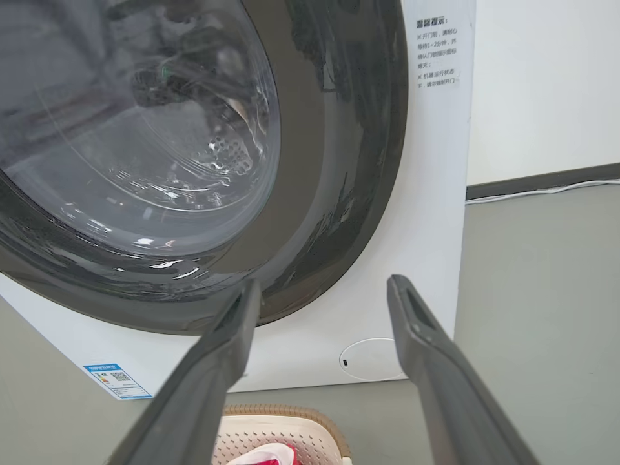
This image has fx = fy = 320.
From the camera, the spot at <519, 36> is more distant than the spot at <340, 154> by 438 mm.
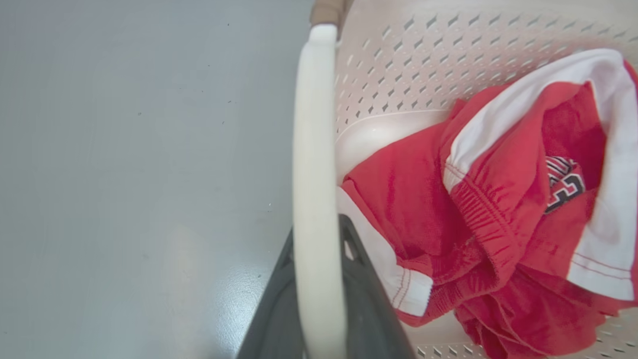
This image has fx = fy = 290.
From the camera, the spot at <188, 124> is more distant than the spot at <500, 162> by 224 mm.
